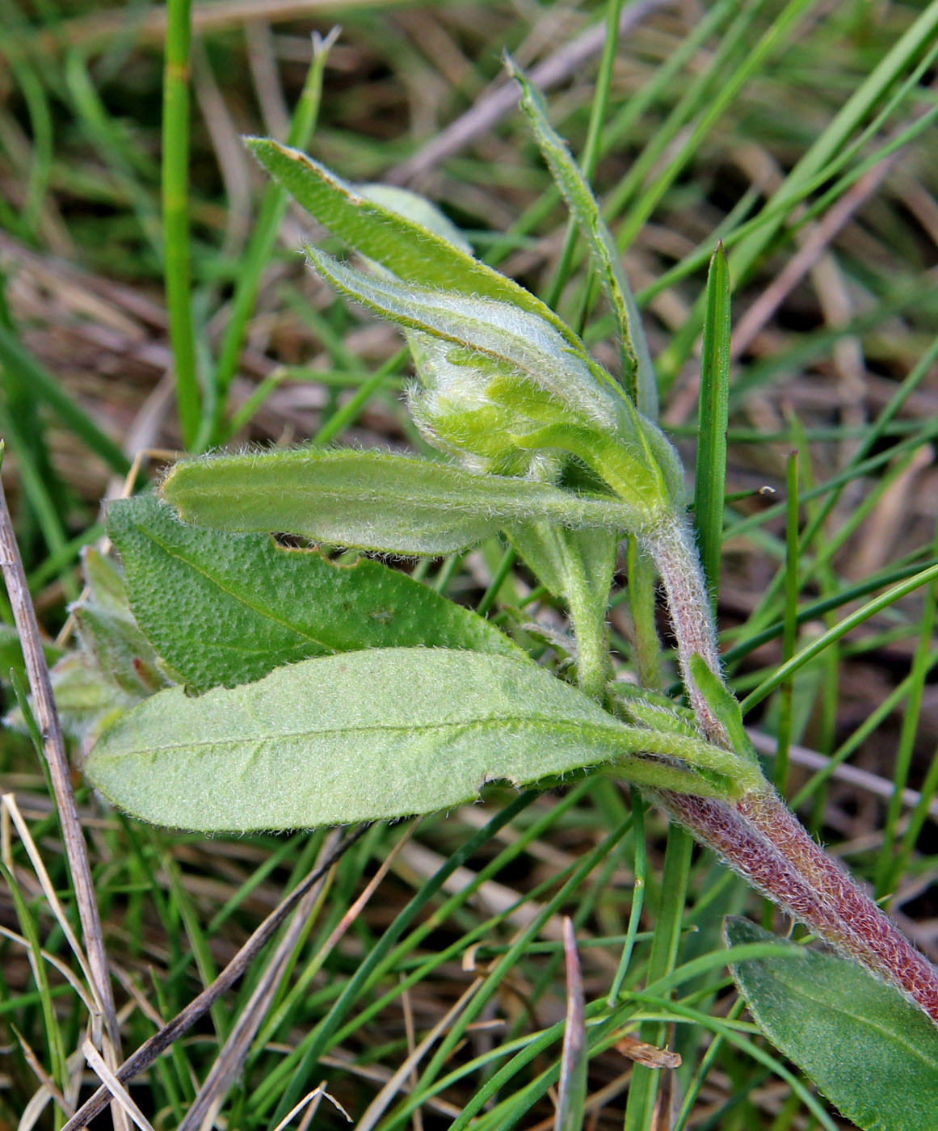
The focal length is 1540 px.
Measured in 3D, the distance from the plant stem at (x=688, y=614) to the green grass blade at (x=714, y=422) is 16 millimeters.
The vector from the surface at (x=515, y=328) to the young leaf at (x=370, y=743) has a length of 32 millimeters.
The surface at (x=401, y=716) and the surface at (x=241, y=583) sit about 18 millimeters from each other.
From the viewpoint of this photo, the green grass blade at (x=714, y=422) is 121 millimeters away.
